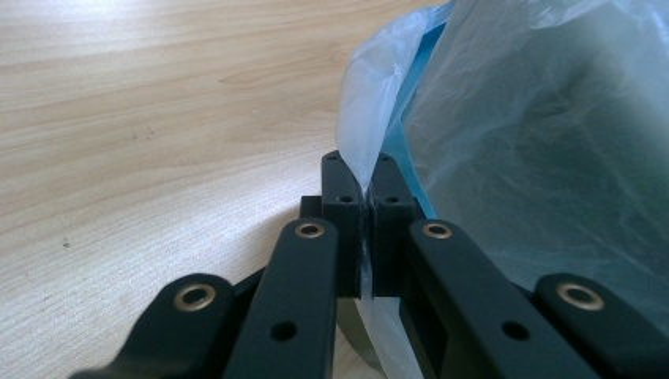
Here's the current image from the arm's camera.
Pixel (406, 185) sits 3.8 in from the camera.
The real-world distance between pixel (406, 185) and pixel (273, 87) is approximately 9.3 in.
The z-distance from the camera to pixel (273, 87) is 11.9 in.
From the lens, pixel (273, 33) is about 13.3 in away.
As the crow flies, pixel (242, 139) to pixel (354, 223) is 7.7 in.
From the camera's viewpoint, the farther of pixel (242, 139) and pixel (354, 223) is pixel (242, 139).
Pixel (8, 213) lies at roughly 7.1 in from the camera.
